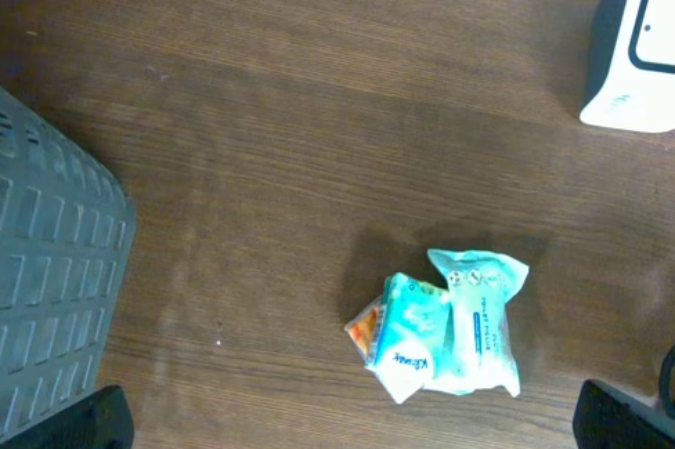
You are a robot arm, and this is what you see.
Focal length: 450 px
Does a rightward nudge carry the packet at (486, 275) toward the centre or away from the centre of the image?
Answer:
away from the centre
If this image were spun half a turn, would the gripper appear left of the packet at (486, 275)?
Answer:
no
